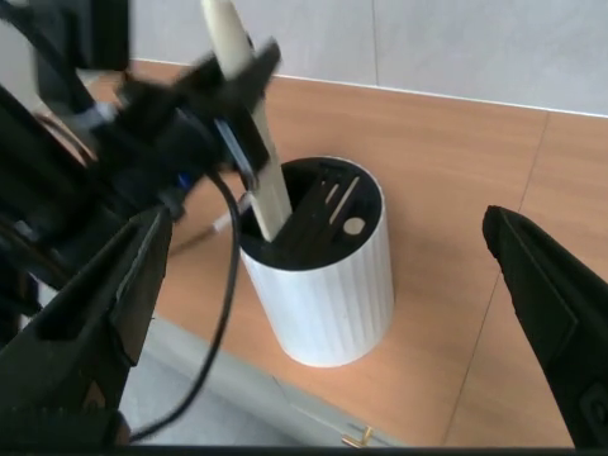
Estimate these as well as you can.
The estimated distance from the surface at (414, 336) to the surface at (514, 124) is 43.4 cm.
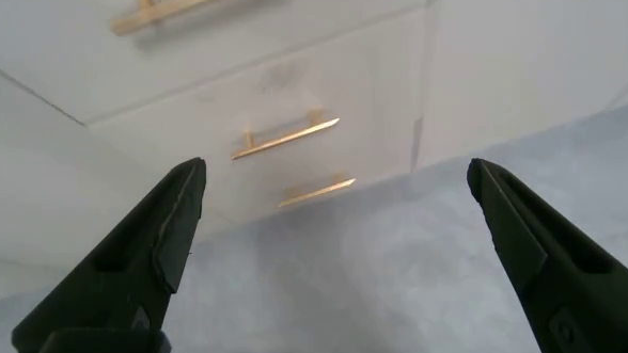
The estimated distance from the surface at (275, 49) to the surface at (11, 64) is 23.4 cm.
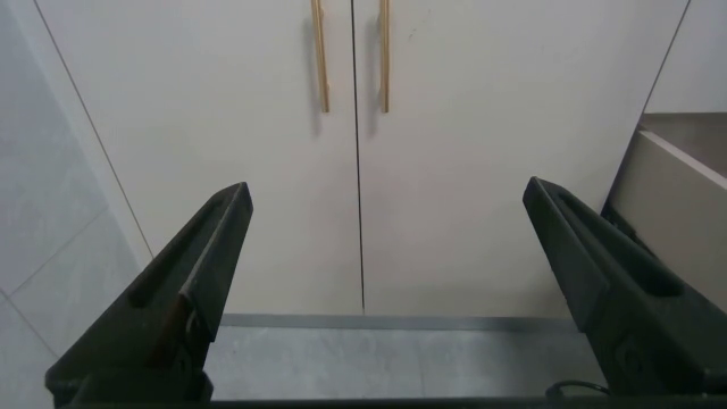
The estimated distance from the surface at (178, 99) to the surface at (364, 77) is 27.0 cm.
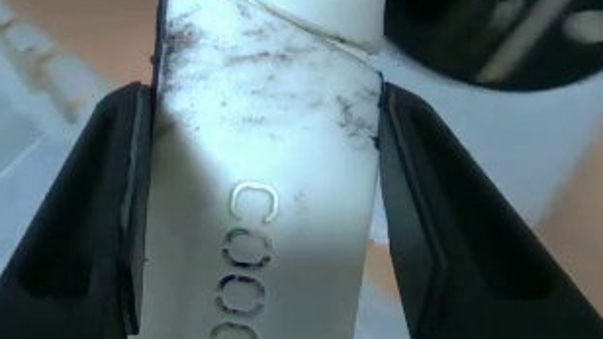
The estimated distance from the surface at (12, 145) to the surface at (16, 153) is 3.0 cm.
